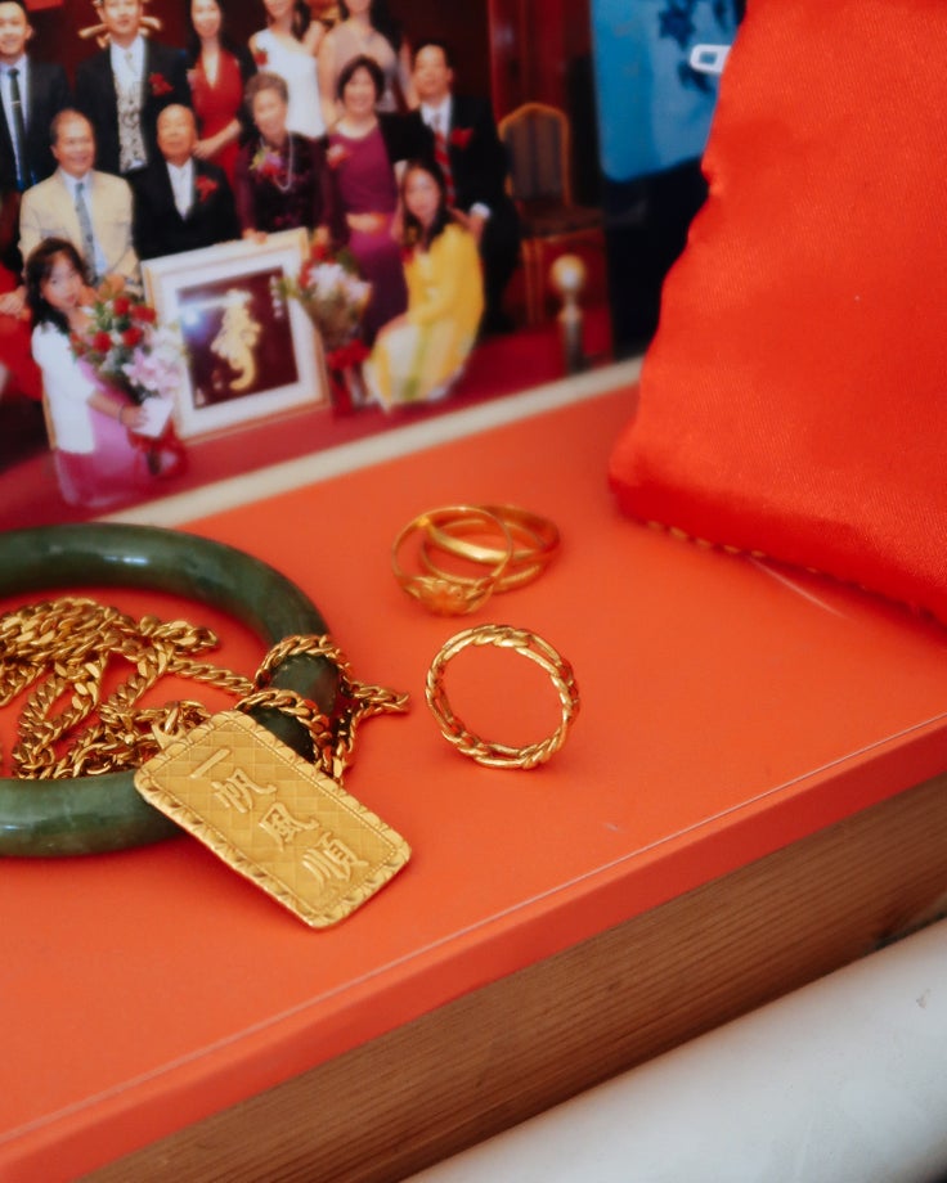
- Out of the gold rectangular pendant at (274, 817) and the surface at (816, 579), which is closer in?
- the gold rectangular pendant at (274, 817)
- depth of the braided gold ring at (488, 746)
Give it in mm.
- 284 millimetres
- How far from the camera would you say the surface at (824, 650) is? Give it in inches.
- 11.9 inches
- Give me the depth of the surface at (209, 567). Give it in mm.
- 315 millimetres
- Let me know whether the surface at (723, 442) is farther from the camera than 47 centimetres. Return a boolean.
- false
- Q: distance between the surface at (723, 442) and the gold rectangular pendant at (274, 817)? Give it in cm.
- 9.3 centimetres
